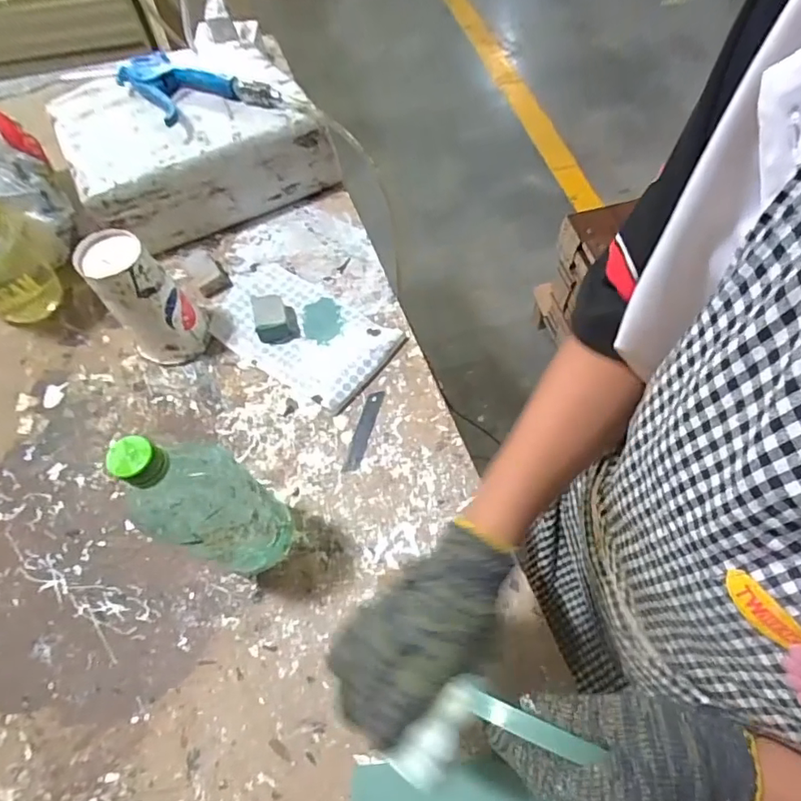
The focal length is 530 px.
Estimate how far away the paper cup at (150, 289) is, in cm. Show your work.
Opposite edges: (86, 236), (197, 359)
Actual size ≈ 17.5 cm
Size in the image = √((197 - 86)² + (359 - 236)²) = 166 px
Distance = focal length · actual size / size in the image = 530 · 17.5 / 166 = 55.9 cm
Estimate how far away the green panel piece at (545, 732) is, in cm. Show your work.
Opposite edges: (471, 700), (602, 760)
Actual size ≈ 8.1 cm
Size in the image = √((602 - 471)² + (760 - 700)²) = 144 px
Distance = focal length · actual size / size in the image = 530 · 8.1 / 144 = 29.8 cm
